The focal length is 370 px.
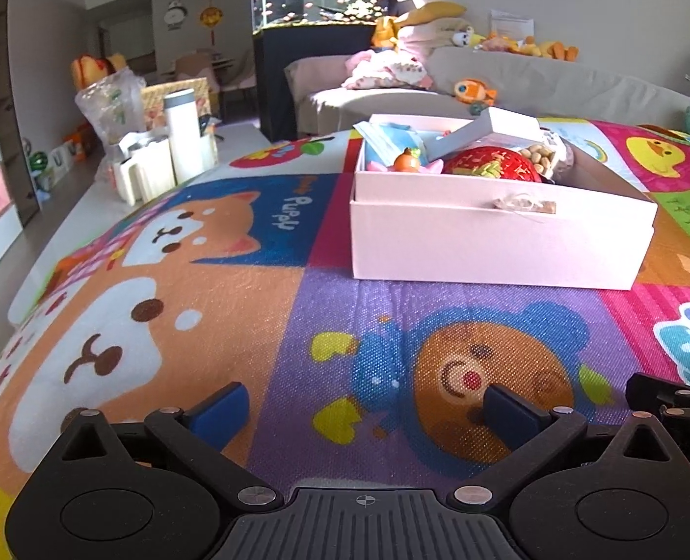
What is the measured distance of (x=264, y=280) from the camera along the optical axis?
225 mm

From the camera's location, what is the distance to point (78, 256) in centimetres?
49.3

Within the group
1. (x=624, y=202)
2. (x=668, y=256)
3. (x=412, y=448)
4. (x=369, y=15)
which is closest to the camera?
(x=412, y=448)

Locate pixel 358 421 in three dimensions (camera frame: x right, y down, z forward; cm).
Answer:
(0.5, 5.7, 14.1)

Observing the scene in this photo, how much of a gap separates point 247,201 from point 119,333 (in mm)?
183

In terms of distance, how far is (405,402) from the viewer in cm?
14.8

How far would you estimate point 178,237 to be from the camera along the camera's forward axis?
0.923 feet

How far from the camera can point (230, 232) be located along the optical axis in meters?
0.282

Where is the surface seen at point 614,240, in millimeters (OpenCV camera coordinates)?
(166, -27, 182)

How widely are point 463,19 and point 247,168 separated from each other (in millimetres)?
1845

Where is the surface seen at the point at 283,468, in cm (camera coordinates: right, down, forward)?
(-2.4, 7.0, 12.4)

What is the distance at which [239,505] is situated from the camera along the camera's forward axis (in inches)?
2.22

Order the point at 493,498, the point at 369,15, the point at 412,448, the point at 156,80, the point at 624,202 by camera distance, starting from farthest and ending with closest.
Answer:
1. the point at 156,80
2. the point at 369,15
3. the point at 624,202
4. the point at 412,448
5. the point at 493,498

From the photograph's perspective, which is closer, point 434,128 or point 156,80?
point 434,128

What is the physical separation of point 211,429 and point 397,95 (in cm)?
162.6

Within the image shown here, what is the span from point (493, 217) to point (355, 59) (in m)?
2.109

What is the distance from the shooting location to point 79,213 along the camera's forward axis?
0.706m

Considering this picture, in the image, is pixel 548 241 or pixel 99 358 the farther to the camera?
pixel 548 241

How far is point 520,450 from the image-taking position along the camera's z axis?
0.070 meters

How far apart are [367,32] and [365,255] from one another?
2370 millimetres

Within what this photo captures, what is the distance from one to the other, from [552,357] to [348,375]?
0.104m

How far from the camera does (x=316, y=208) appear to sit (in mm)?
311

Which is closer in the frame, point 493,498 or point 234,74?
point 493,498
